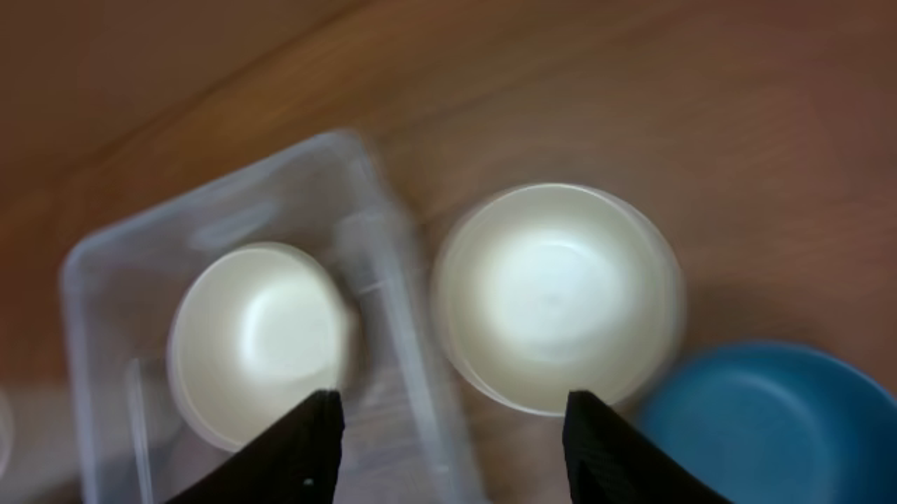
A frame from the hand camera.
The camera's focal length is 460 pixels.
If we cropped this photo down to only its right half, would the cream bowl located at column 262, row 326 still be in it? no
If this photo were cropped to just its left half, would most of the cream bowl located at column 262, row 326 survive the crop? yes
